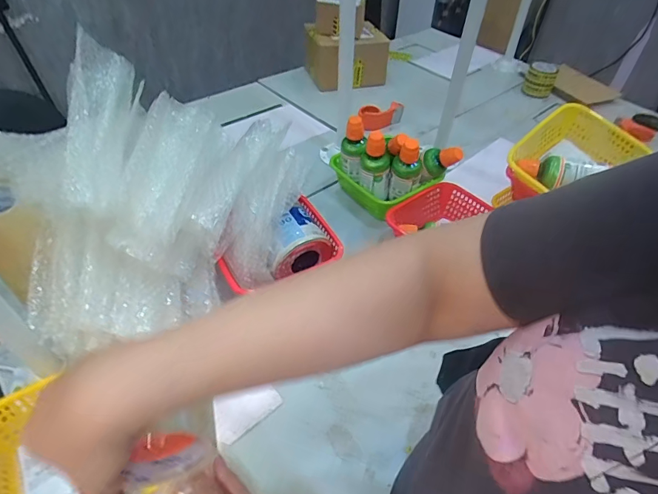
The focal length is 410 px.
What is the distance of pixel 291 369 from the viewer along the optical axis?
11.13 inches

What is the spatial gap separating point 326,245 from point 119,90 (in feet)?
1.39

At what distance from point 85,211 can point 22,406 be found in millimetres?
286

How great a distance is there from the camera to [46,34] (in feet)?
4.70

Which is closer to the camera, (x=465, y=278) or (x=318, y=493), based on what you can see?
(x=465, y=278)

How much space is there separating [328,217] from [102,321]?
0.53 meters

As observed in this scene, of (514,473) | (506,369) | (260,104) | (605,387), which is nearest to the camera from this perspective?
(605,387)

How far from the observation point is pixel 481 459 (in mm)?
259

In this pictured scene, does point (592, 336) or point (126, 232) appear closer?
point (592, 336)

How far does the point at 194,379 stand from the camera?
0.26 m

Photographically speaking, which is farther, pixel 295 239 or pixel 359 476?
pixel 295 239

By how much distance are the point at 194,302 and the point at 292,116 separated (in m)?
0.78

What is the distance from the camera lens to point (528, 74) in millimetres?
1559

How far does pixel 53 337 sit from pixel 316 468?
0.41 metres

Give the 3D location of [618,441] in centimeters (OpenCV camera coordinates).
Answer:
(13.9, 9.3, 18.5)

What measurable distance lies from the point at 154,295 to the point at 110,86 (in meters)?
0.33

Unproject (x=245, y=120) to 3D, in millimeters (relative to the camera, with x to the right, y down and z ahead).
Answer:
(-258, -400, 1327)

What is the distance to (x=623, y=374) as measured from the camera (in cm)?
19.1

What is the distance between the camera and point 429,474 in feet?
1.16

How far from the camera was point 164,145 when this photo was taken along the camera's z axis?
0.67 meters

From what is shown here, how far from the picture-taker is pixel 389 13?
250.6 centimetres

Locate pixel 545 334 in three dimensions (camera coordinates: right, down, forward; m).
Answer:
(0.136, 0.054, 0.247)

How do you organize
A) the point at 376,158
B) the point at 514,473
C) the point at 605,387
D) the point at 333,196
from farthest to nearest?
the point at 333,196 > the point at 376,158 > the point at 514,473 > the point at 605,387
